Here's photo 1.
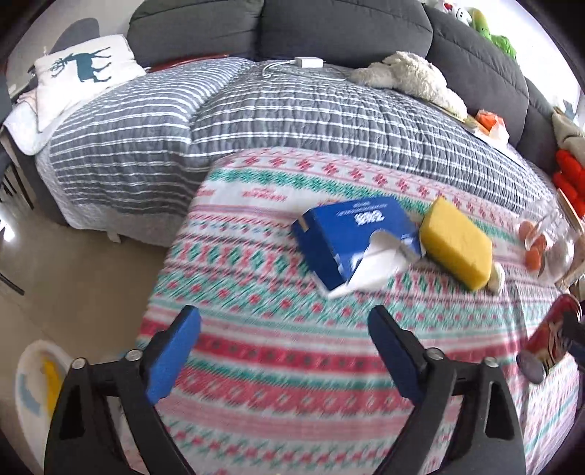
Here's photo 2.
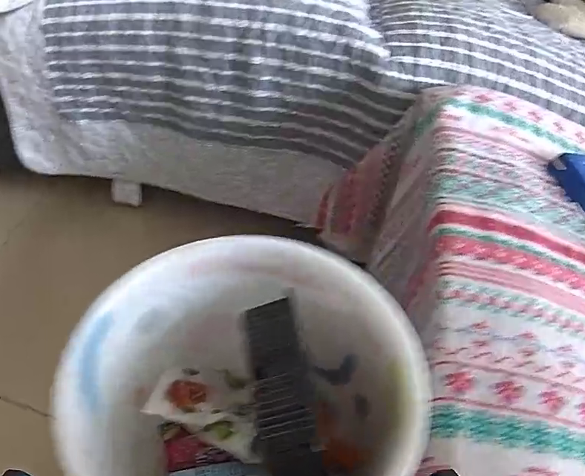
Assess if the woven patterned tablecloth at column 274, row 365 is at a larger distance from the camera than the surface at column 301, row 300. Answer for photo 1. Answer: no
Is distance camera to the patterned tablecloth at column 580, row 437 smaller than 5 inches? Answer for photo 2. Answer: no
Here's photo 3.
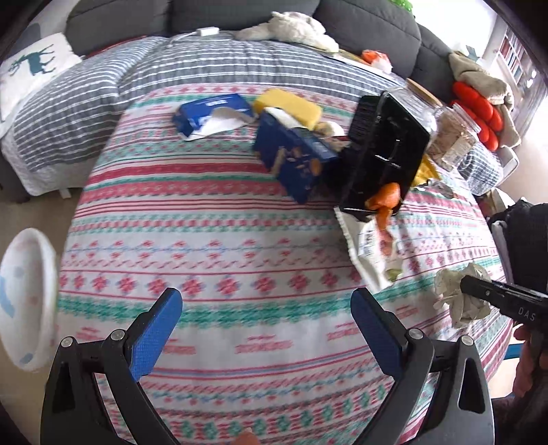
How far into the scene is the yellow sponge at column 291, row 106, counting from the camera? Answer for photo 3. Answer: around 9.8 inches
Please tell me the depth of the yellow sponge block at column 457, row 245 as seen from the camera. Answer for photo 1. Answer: around 6.2 inches
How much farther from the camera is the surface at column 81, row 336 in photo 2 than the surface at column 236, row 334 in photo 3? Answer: 3.1 inches
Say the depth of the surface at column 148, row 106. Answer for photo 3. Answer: around 9.8 inches
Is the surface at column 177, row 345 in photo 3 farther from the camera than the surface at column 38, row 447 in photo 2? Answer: no
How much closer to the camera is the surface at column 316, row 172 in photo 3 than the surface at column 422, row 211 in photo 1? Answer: 1.4 inches
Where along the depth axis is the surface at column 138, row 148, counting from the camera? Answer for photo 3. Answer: around 8.2 inches
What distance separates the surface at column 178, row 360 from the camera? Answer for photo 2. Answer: around 11.8 inches
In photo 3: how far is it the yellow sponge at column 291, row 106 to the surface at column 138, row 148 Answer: around 8.1 inches
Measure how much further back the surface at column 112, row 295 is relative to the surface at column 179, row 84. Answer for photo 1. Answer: around 5.2 inches
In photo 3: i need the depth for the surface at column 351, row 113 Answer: around 13.1 inches
